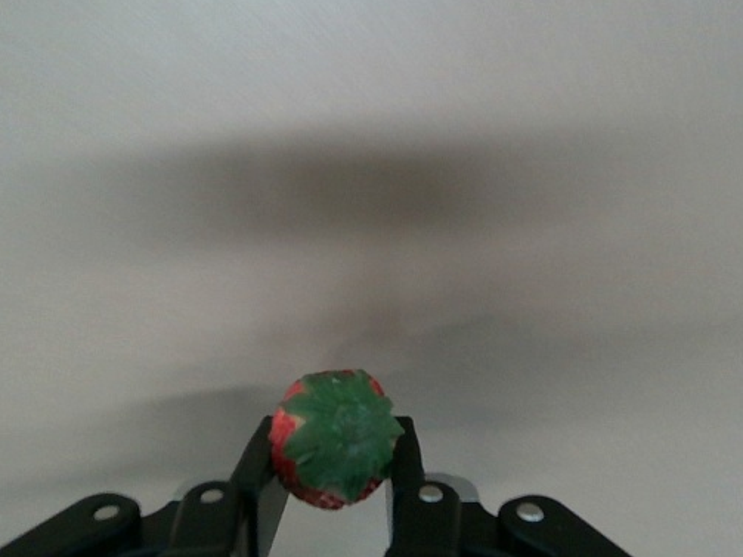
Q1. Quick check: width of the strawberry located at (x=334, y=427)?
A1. 1.2 in.

